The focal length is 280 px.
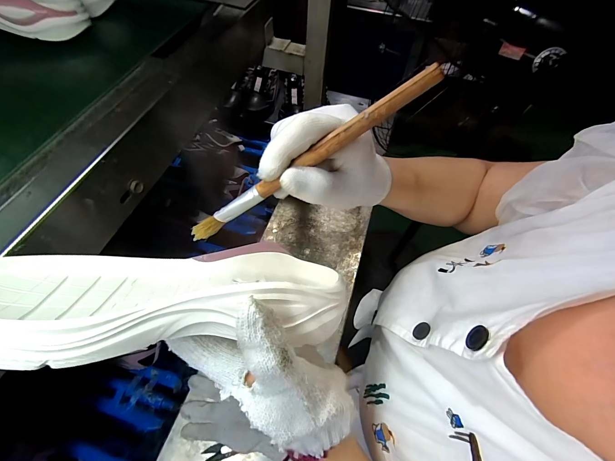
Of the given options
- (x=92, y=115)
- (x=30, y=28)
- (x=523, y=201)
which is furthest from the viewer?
(x=30, y=28)

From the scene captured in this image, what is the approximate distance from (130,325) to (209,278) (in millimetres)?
73

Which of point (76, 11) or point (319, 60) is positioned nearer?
point (76, 11)

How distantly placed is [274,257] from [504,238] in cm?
20.7

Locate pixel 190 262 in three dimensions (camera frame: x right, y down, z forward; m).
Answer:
(-0.092, 0.025, 0.221)

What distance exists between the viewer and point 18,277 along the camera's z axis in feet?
0.57

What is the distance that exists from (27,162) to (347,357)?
0.45 metres

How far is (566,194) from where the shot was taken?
8.42 inches

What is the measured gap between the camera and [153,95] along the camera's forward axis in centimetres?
32.6

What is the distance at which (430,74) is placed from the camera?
14.8cm

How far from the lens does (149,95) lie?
324 mm

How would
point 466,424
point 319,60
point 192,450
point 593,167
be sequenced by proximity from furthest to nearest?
point 319,60 > point 192,450 > point 593,167 > point 466,424

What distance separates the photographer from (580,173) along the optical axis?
0.21 m

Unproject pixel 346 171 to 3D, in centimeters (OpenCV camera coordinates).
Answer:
(2.8, -4.2, 20.1)

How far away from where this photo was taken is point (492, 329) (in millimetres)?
178

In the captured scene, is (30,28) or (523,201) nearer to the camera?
(523,201)

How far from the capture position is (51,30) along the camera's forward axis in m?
0.35

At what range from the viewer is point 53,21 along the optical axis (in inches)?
13.74

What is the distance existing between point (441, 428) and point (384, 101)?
0.697 feet

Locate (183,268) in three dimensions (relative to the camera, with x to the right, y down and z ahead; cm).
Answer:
(-9.6, 2.9, 21.6)

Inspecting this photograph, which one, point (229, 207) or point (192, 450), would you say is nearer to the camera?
point (229, 207)

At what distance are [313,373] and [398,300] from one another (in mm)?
145

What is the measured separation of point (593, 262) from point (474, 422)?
12.3 cm
